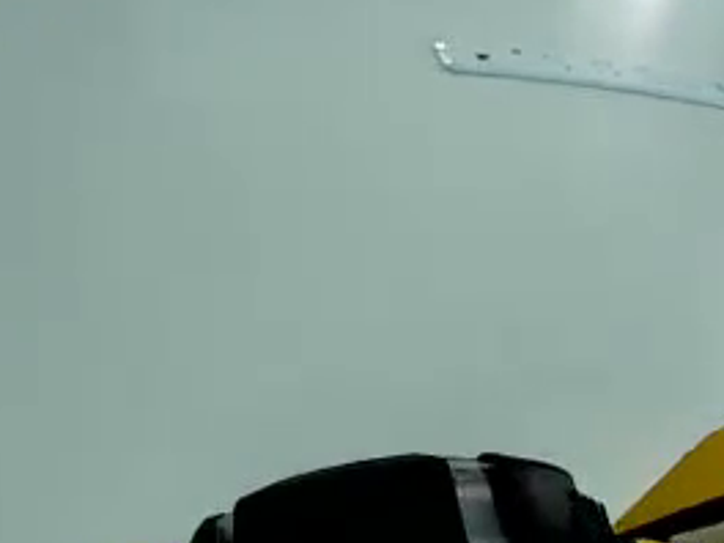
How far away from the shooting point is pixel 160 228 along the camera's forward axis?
0.832ft

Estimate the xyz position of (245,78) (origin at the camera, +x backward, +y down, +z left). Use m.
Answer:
(-0.355, -0.125, 0.077)

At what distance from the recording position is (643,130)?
1.182 feet

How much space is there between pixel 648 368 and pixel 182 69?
0.332 meters

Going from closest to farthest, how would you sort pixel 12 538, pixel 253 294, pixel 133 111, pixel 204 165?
pixel 12 538 < pixel 253 294 < pixel 204 165 < pixel 133 111

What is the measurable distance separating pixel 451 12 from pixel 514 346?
0.364 m

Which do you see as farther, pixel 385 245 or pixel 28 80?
pixel 28 80

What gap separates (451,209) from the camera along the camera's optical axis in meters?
0.275

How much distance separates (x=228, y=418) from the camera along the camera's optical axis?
192 mm

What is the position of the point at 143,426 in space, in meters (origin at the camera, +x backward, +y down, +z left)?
(-0.187, 0.053, 0.077)

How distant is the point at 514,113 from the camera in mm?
350

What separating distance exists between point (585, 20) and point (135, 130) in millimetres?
439

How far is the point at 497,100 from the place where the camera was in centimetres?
36.0

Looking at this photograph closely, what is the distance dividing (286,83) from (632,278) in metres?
0.237

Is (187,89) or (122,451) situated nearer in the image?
(122,451)

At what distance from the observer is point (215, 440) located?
186 millimetres

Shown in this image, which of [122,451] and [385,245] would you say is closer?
[122,451]

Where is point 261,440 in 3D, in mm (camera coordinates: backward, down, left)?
(-187, 56, 35)

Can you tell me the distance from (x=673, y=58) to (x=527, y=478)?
1.759ft

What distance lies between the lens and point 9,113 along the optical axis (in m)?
0.323

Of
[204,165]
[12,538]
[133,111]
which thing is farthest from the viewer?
[133,111]

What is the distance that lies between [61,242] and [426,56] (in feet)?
0.920

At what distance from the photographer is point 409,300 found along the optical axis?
0.234m
